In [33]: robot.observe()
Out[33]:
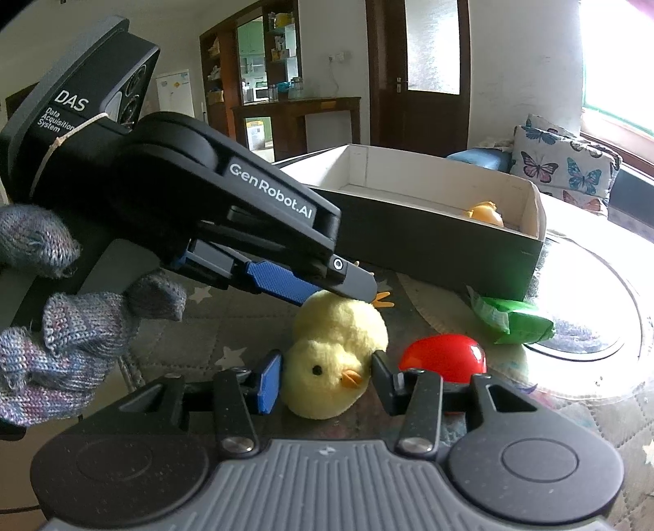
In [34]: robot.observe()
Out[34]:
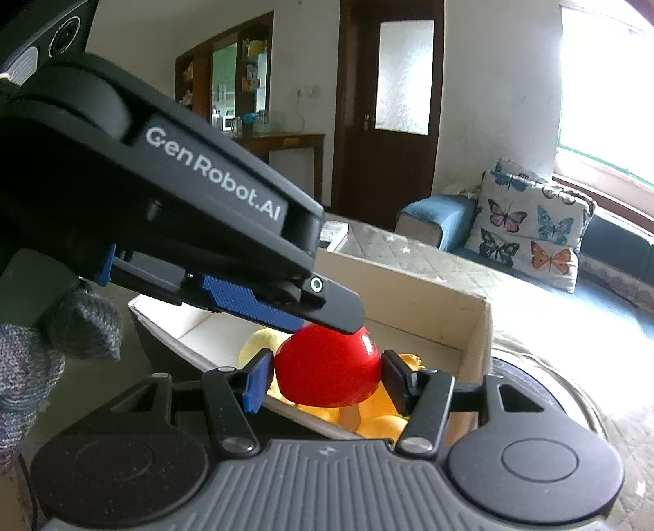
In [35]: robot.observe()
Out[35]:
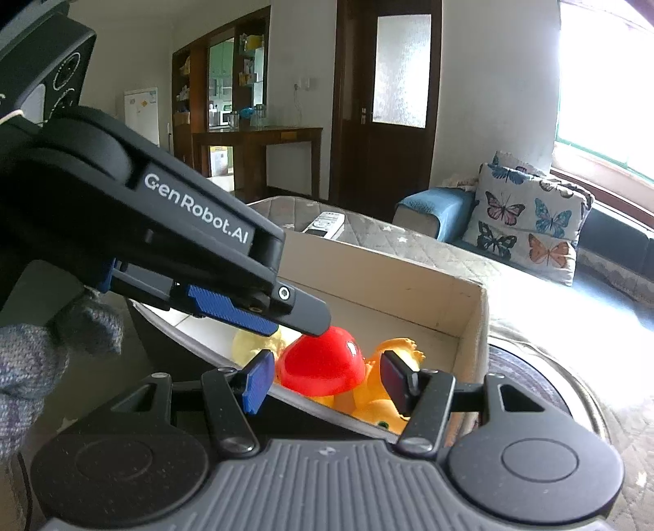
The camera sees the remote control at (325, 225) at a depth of 52.9 centimeters.
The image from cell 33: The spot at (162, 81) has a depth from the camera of 295.8 centimeters.
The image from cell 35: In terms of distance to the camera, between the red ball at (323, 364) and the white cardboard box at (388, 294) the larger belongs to the white cardboard box.
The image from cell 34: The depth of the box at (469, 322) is 28.1 centimeters.
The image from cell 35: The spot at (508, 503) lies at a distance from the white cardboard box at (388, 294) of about 29.1 centimeters.
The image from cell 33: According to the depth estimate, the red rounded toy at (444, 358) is 16.4 centimeters from the camera.
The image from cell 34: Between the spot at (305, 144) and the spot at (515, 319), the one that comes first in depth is the spot at (515, 319).
